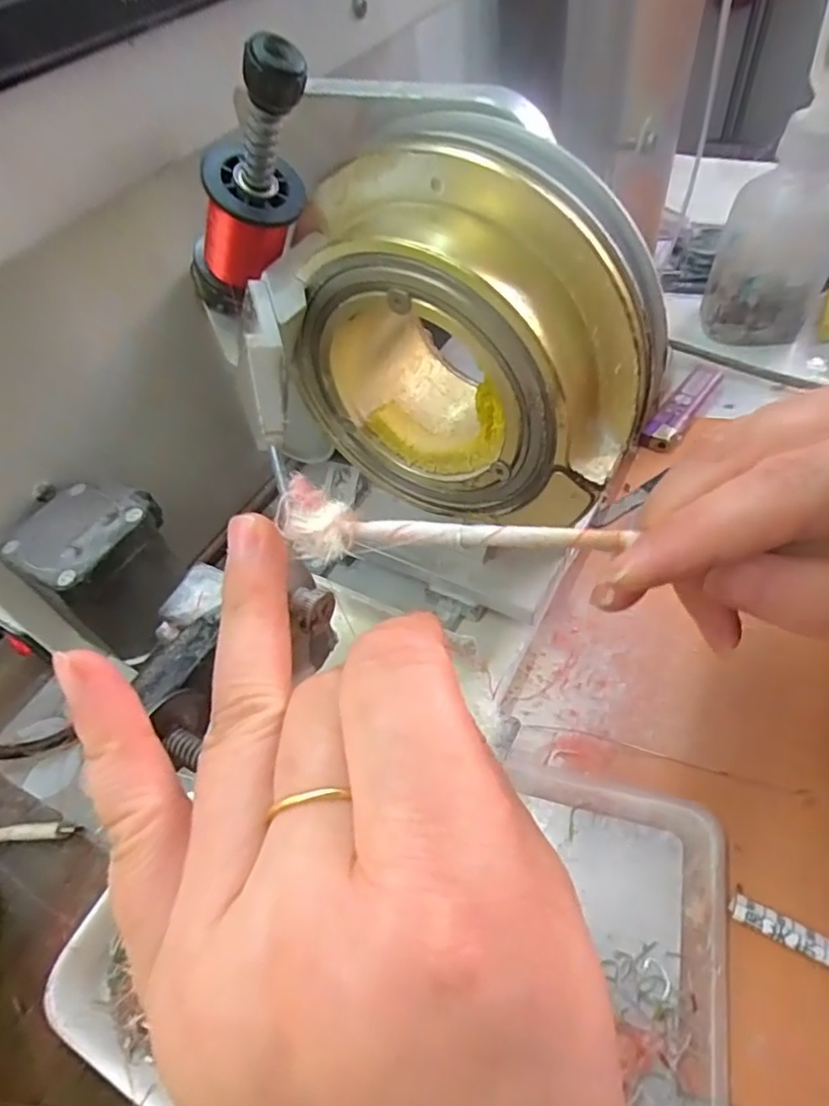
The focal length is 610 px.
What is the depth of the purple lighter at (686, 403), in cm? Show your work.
Opposite edges: (711, 365), (652, 450)
Real span ≈ 6.2 cm
Span in the image = √((711 - 652)² + (450 - 365)²) = 103 px
Depth = focal length × real span / span in the image = 610 × 6.2 / 103 = 36.7 cm
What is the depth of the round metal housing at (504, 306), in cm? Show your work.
Opposite edges: (481, 116), (481, 521)
Real span ≈ 12.0 cm
Span in the image = 521 - 116 = 405 px
Depth = focal length × real span / span in the image = 610 × 12.0 / 405 = 18.1 cm
